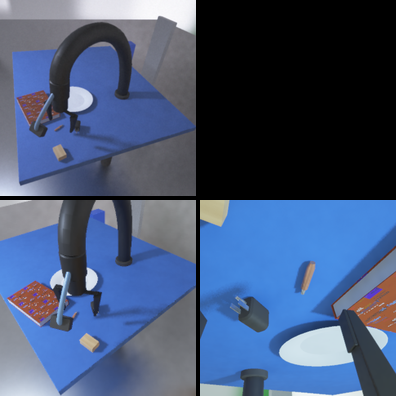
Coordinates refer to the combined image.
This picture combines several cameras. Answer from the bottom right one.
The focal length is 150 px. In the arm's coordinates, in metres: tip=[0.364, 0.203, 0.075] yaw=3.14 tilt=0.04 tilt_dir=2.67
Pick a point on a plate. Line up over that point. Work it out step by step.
Plate: at (323, 347)
Spot straight below the gripper: (272, 258)
Offset right in the image ≈ 0.100 m
Offset up in the image ≈ -0.241 m
Image right, in the arm's axes = (cos(yaw), sin(yaw)) = (cos(3.14), sin(3.14)) = (-1.000, 0.002)
Image up, in the arm's axes = (-sin(yaw), cos(yaw)) = (-0.002, -1.000)
Move = offset right × image right + offset up × image up = 0.100 × (-1.000, 0.002) + (-0.241) × (-0.002, -1.000) = (-0.100, 0.241) m
New position = tip + move = (0.364, 0.203) + (-0.100, 0.241) = (0.264, 0.444) m
Distance to move = √((-0.100)² + 0.241²) = 0.261 m
Lined up to begin with (within 0.02 m)? 0.261 ≥ 0.02, so no
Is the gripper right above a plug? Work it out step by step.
Plug: at (308, 277)
Spot straight below the gripper: (272, 258)
Offset right in the image ≈ 0.039 m
Offset up in the image ≈ -0.020 m
Image right, in the arm's axes = (cos(yaw), sin(yaw)) = (cos(3.14), sin(3.14)) = (-1.000, 0.002)
Image up, in the arm's axes = (-sin(yaw), cos(yaw)) = (-0.002, -1.000)
Move = offset right × image right + offset up × image up = 0.039 × (-1.000, 0.002) + (-0.020) × (-0.002, -1.000) = (-0.039, 0.020) m
New position = tip + move = (0.364, 0.203) + (-0.039, 0.020) = (0.325, 0.223) m
Distance to move = √((-0.039)² + 0.020²) = 0.044 m
Lined up (within 0.02 m)? 0.044 ≥ 0.02, so no
